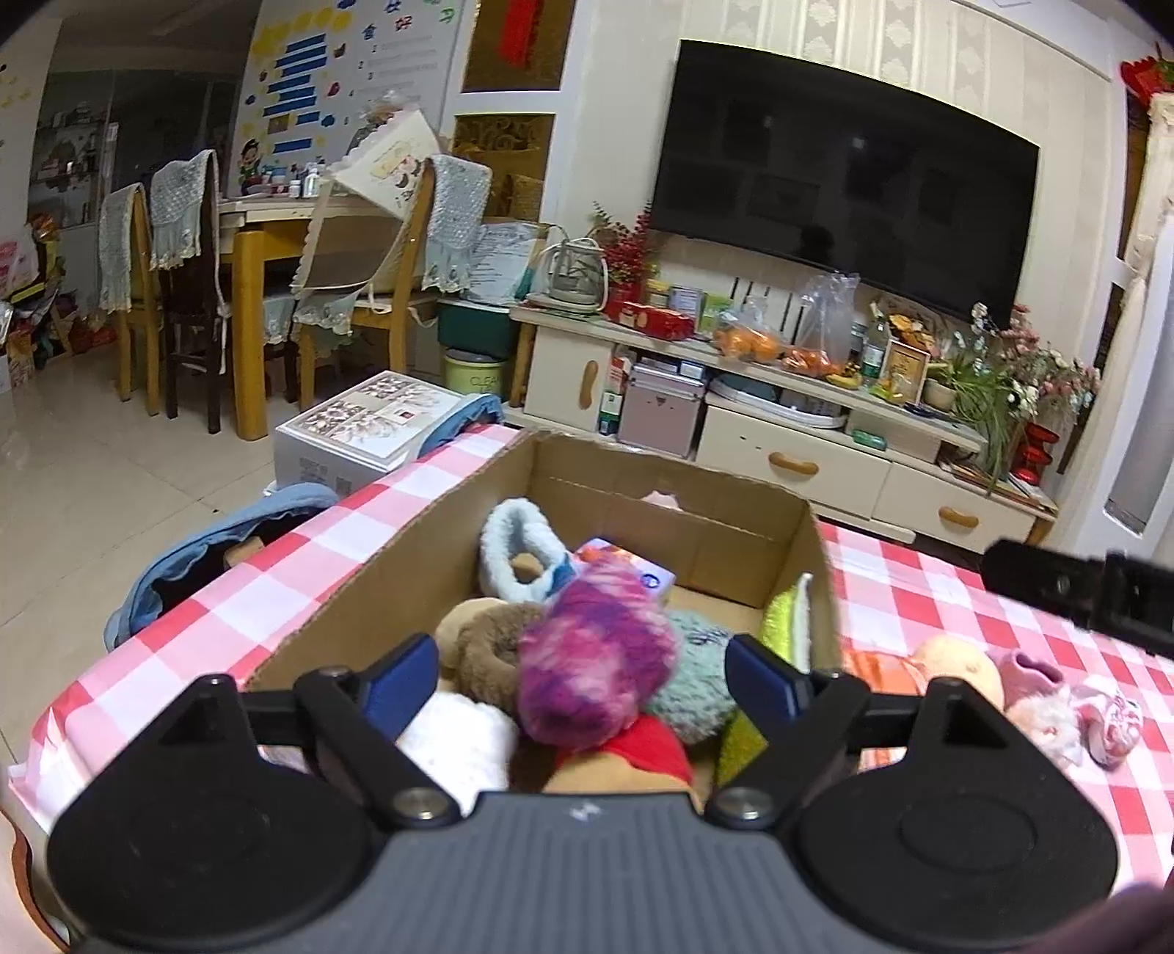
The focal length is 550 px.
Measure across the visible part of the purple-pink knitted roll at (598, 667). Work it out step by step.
Real size ~ 5.0 cm
Edges: (543, 618), (641, 705)
Size in pixels = sqrt((641 - 543)**2 + (705 - 618)**2) = 131 px
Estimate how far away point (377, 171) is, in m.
1.178
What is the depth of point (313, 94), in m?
1.633
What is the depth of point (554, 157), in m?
1.501
